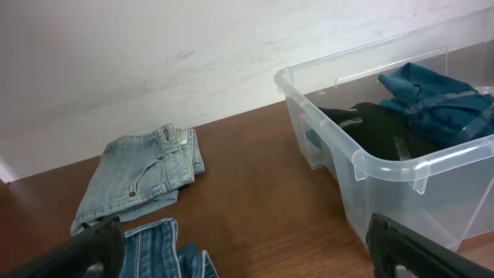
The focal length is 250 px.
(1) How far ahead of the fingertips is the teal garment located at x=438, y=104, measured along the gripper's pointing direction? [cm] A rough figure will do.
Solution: 22 centimetres
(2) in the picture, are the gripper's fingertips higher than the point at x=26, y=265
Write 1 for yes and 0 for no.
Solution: 1
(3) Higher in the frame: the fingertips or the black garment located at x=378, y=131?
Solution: the black garment located at x=378, y=131
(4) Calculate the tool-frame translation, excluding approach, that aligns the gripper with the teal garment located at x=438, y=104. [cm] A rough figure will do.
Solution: 23 centimetres right; 2 centimetres down
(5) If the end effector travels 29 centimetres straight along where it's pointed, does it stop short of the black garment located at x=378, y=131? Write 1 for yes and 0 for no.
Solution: 0
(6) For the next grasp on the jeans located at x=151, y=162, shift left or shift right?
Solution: left
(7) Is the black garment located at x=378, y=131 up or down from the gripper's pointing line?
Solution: down
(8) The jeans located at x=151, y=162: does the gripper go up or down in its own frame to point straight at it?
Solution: down
